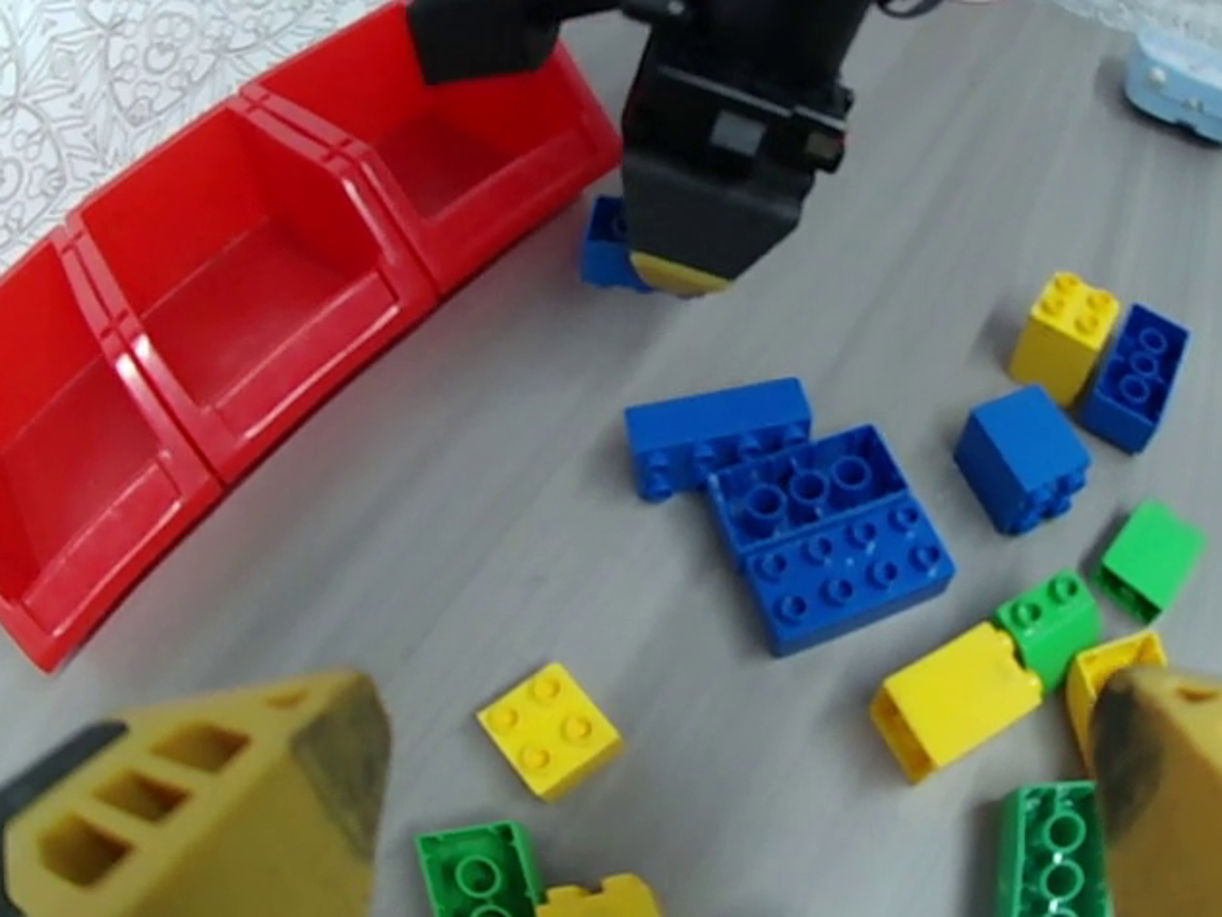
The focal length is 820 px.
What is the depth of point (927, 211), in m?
0.398
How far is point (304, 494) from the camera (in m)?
0.290
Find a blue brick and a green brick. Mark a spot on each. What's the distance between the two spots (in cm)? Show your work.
Blue brick: at (681, 440), depth ≈ 27.2 cm
Green brick: at (482, 875), depth ≈ 18.6 cm
Gap in the image plane ≈ 13.4 cm
Depth gap = 27.2 - 18.6 = 8.6 cm
Straight-line distance = √(gap in the image plane² + depth gap²) = √(13.4² + 8.6²) = 15.9 cm
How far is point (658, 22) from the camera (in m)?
0.225
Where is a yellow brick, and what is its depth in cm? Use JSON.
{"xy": [542, 724], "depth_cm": 21.7}
